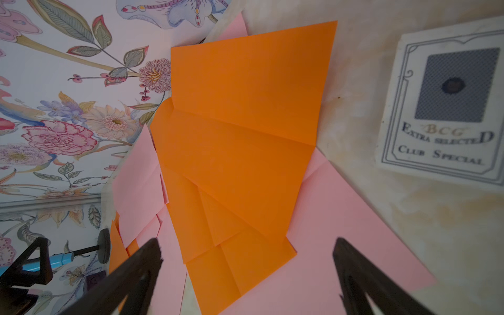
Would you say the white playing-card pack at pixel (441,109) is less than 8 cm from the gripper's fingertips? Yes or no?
No
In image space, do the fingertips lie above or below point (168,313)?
Above
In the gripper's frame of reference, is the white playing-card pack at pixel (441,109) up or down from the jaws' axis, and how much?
6.0 cm up
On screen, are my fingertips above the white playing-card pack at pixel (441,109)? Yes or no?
No
